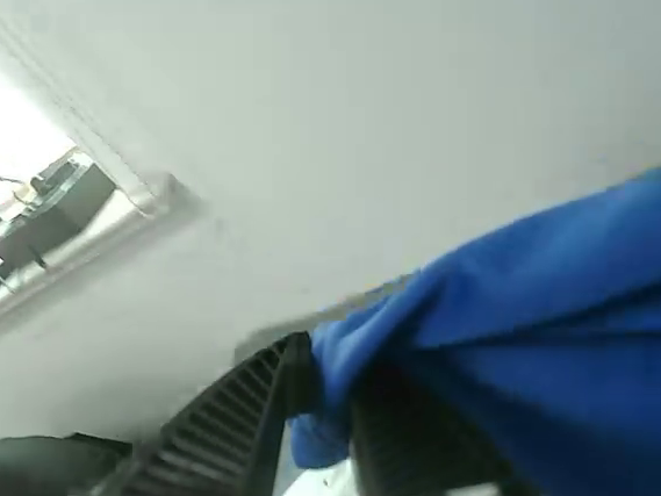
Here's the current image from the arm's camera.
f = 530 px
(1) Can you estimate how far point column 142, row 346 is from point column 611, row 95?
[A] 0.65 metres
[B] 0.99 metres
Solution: [A]
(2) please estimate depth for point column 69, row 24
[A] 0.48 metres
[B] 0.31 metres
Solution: [A]
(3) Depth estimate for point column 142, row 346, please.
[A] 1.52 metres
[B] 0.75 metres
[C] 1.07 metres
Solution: [B]
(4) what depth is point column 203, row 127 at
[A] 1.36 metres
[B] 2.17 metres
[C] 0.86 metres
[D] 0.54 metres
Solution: [D]
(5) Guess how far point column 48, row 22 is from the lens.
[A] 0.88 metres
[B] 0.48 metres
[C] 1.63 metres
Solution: [B]
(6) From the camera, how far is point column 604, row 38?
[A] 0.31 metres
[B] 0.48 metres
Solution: [B]
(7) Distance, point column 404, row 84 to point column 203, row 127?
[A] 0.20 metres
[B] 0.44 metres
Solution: [A]
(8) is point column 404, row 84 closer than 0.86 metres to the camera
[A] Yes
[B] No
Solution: [A]
